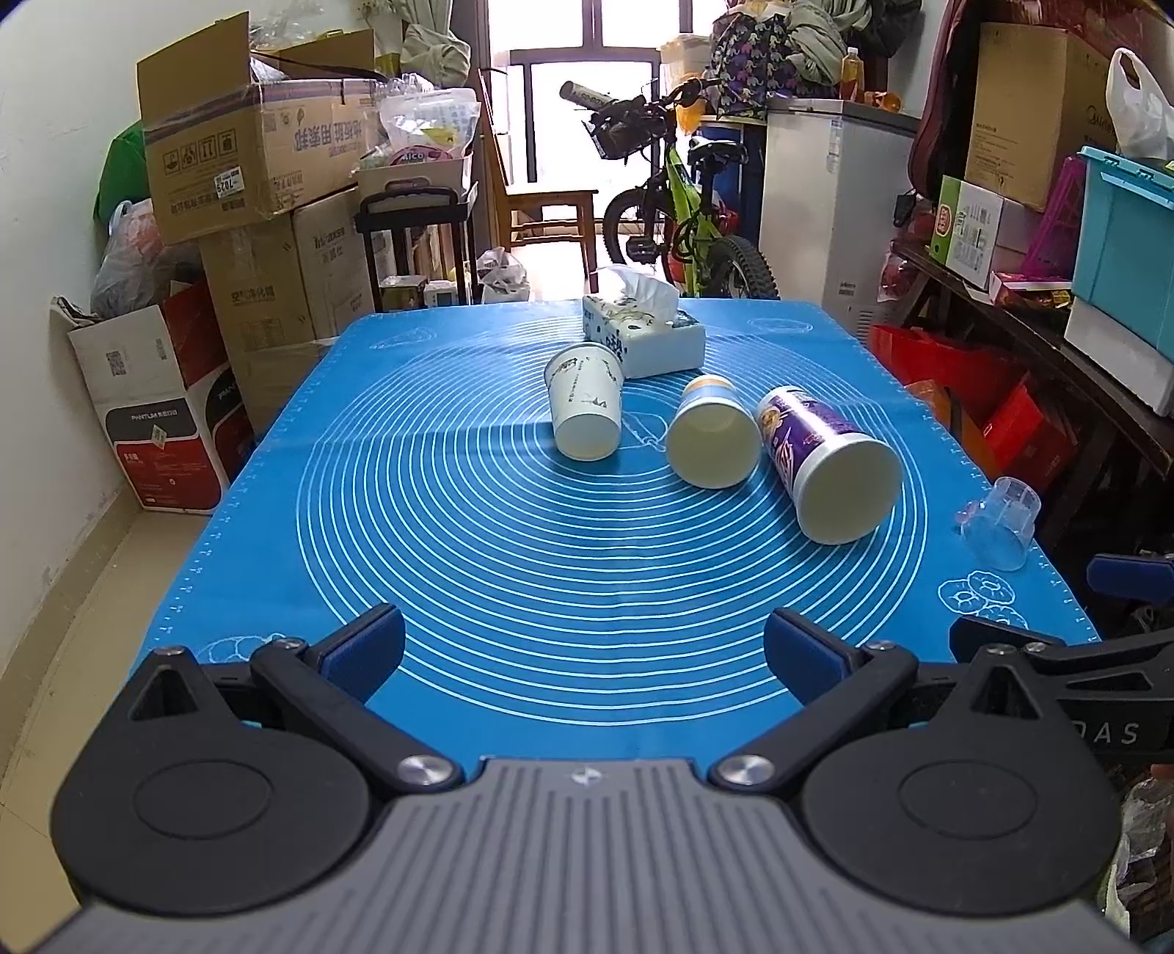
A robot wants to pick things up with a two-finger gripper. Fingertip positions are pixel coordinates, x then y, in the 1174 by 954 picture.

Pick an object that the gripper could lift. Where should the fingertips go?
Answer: [[955, 500], [1038, 554]]

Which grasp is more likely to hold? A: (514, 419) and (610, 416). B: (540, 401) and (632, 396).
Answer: B

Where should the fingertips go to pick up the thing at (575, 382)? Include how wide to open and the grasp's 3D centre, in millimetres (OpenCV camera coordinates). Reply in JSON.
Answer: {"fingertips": [[535, 402], [632, 399]], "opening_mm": 79, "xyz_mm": [-3, -63, 438]}

